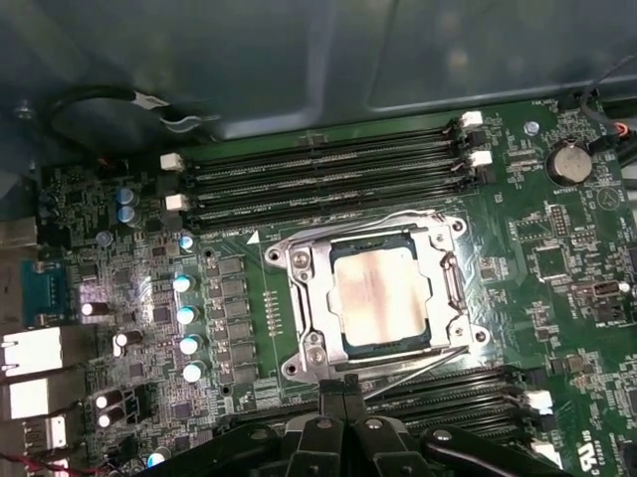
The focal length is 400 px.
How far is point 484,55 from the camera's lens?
167 mm

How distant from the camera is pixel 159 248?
0.194 meters

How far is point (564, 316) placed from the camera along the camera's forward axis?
7.78 inches

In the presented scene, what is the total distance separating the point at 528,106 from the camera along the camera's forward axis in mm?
213

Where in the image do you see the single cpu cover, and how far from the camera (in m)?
[309, 299], 0.190 m

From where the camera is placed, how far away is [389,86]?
0.595 ft

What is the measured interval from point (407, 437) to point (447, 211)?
127 mm

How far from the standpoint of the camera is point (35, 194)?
0.195m

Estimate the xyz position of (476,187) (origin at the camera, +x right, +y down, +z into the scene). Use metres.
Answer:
(0.083, -0.029, 0.204)

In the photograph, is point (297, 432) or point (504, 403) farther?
point (504, 403)

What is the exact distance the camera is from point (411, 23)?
0.139 m

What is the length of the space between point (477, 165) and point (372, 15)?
0.297 ft

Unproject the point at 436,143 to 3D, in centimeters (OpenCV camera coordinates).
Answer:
(6.3, -5.2, 20.7)

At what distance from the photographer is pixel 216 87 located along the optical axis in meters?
0.163

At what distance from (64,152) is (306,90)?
11.6 centimetres

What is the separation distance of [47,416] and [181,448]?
5.8 centimetres

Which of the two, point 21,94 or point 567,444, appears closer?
point 21,94

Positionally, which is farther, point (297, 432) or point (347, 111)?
point (347, 111)
